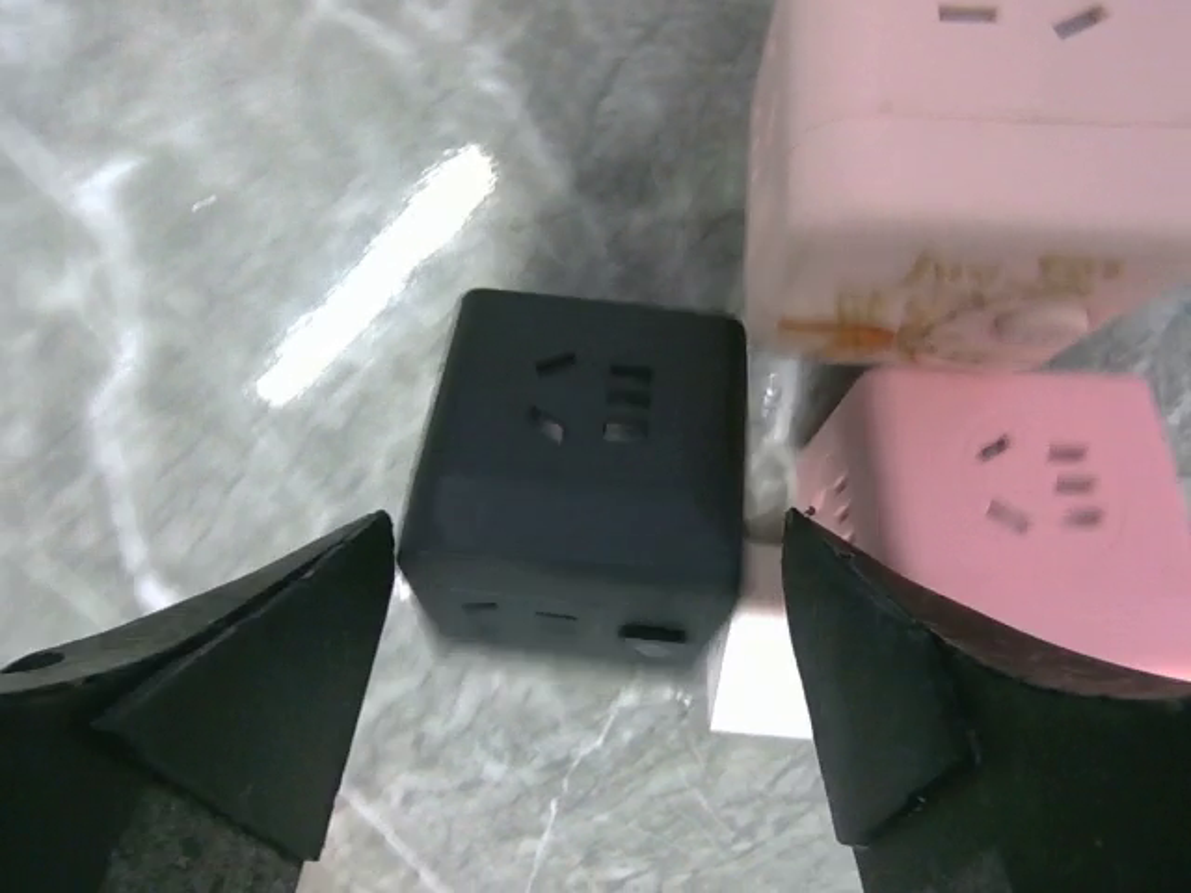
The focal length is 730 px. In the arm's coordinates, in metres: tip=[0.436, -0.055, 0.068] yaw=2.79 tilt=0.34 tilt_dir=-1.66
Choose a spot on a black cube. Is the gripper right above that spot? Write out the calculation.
Black cube: pixel (579, 466)
Going straight down, the gripper lands at: (583, 533)
Offset right in the picture ~ 0.002 m
Offset up in the picture ~ 0.024 m
Picture right, in the arm's axes = (cos(yaw), sin(yaw)) = (cos(2.79), sin(2.79)) = (-0.939, 0.344)
Picture up, in the arm's axes = (-sin(yaw), cos(yaw)) = (-0.344, -0.939)
Move = offset right * picture right + offset up * picture up = 0.002 * (-0.939, 0.344) + 0.024 * (-0.344, -0.939) = (-0.010, -0.022) m
New position = tip + move = (0.436, -0.055) + (-0.010, -0.022) = (0.426, -0.077) m
Distance to move = sqrt((-0.010)**2 + (-0.022)**2) = 0.024 m
Lined up (within 0.02 m)? 0.024 >= 0.02, so no
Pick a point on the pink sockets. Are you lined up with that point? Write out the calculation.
Pink sockets: pixel (1005, 519)
Going straight down, the gripper lands at: (583, 533)
Offset right in the picture ~ 0.076 m
Offset up in the picture ~ 0.015 m
Picture right, in the arm's axes = (cos(yaw), sin(yaw)) = (cos(2.79), sin(2.79)) = (-0.939, 0.344)
Picture up, in the arm's axes = (-sin(yaw), cos(yaw)) = (-0.344, -0.939)
Move = offset right * picture right + offset up * picture up = 0.076 * (-0.939, 0.344) + 0.015 * (-0.344, -0.939) = (-0.077, 0.012) m
New position = tip + move = (0.436, -0.055) + (-0.077, 0.012) = (0.359, -0.043) m
Distance to move = sqrt((-0.077)**2 + 0.012**2) = 0.078 m
Lined up (within 0.02 m)? 0.078 >= 0.02, so no
